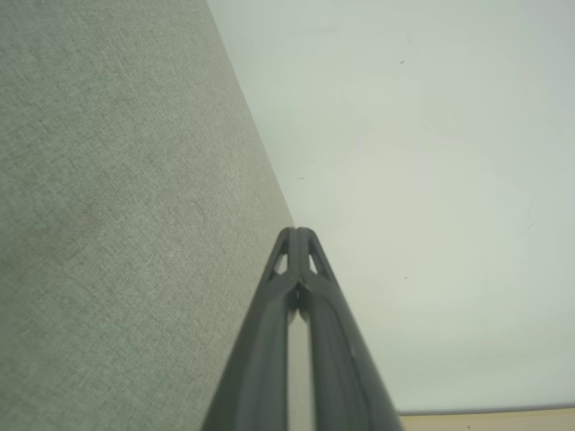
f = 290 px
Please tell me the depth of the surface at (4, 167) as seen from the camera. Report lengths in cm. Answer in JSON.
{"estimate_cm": 12.0}
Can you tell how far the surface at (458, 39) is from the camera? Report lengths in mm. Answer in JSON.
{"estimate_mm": 446}
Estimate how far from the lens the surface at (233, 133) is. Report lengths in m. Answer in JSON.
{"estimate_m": 0.370}
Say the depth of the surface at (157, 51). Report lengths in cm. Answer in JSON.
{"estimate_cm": 24.1}
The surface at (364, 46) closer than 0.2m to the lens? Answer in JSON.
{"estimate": false}
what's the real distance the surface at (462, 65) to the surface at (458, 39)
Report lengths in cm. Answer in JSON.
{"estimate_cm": 3.9}
